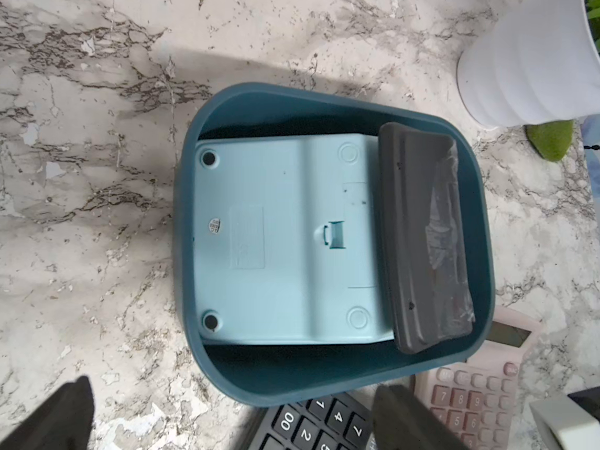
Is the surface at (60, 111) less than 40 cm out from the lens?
Yes

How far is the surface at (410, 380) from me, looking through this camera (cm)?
About 34.2 cm

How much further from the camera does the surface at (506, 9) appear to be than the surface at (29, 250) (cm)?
About 32.8 cm

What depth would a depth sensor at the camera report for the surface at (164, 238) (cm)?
About 22.2 cm

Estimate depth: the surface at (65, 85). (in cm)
About 19.1 cm

